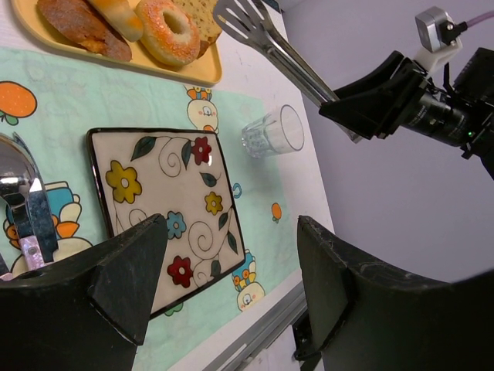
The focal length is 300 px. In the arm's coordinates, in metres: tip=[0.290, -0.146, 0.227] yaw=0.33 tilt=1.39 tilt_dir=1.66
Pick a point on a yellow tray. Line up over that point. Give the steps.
Yellow tray: at (204, 71)
Where the gripper would land: (47, 260)
Offset right in the image ≈ 0.161 m
Offset up in the image ≈ 0.329 m
Image right, in the arm's axes = (cos(yaw), sin(yaw)) = (cos(0.33), sin(0.33)) = (0.946, 0.324)
Image up, in the arm's axes = (-sin(yaw), cos(yaw)) = (-0.324, 0.946)
Move = offset right * image right + offset up * image up = 0.161 * (0.946, 0.324) + 0.329 * (-0.324, 0.946) = (0.046, 0.363) m
Target = tip + move = (0.290, -0.146) + (0.046, 0.363) = (0.336, 0.217) m
Length of the move = sqrt(0.046^2 + 0.363^2) = 0.366 m
Already lined up (within 0.02 m)? 0.366 >= 0.02, so no
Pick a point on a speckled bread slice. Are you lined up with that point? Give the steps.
Speckled bread slice: at (208, 32)
Where the gripper would land: (47, 260)
Offset right in the image ≈ 0.136 m
Offset up in the image ≈ 0.372 m
Image right, in the arm's axes = (cos(yaw), sin(yaw)) = (cos(0.33), sin(0.33)) = (0.946, 0.324)
Image up, in the arm's axes = (-sin(yaw), cos(yaw)) = (-0.324, 0.946)
Move = offset right * image right + offset up * image up = 0.136 * (0.946, 0.324) + 0.372 * (-0.324, 0.946) = (0.008, 0.396) m
Target = tip + move = (0.290, -0.146) + (0.008, 0.396) = (0.298, 0.250) m
Length of the move = sqrt(0.008^2 + 0.396^2) = 0.396 m
Lined up (within 0.02 m)? 0.396 >= 0.02, so no
